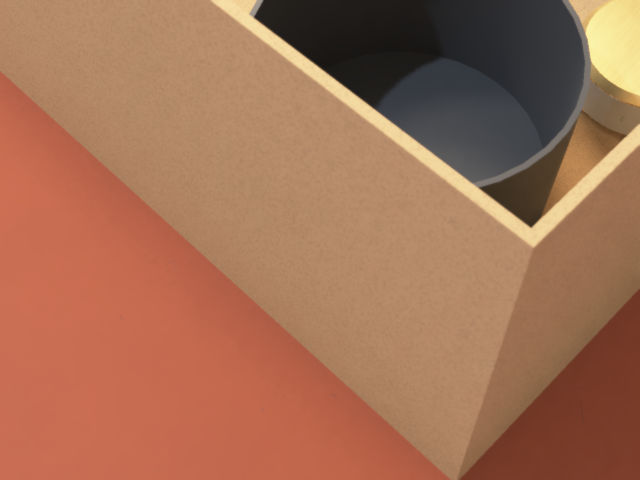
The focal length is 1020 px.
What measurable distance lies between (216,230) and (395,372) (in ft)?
0.395

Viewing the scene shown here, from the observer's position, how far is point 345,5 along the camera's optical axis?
1.886ft

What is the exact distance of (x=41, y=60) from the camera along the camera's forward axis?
54.2cm

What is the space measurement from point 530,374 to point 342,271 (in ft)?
0.321

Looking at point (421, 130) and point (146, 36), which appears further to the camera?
point (421, 130)

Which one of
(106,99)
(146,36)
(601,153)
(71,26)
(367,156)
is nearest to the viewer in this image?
(367,156)

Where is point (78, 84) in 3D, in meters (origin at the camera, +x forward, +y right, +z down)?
(0.521, -0.123, -0.079)

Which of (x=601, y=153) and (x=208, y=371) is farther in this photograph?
(x=601, y=153)

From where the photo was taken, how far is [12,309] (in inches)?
21.10

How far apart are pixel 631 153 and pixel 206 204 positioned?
23.3 cm

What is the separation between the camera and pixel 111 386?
0.513 metres

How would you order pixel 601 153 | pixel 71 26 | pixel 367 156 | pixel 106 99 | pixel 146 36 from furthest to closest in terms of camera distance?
pixel 601 153 → pixel 106 99 → pixel 71 26 → pixel 146 36 → pixel 367 156

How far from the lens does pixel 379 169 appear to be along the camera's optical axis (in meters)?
0.337

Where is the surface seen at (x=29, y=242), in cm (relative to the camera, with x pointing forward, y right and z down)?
(55.7, -15.8, 0.1)

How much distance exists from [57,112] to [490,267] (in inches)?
13.43

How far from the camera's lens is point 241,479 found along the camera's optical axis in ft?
1.599

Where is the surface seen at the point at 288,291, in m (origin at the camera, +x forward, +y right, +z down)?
(0.485, -0.015, 0.024)

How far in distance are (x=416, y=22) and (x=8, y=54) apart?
23.5 centimetres

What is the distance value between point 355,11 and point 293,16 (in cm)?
4.6

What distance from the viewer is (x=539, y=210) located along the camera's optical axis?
1.739 feet

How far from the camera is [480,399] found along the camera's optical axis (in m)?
0.398

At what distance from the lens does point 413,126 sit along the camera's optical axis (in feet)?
1.924

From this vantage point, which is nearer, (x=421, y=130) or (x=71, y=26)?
(x=71, y=26)
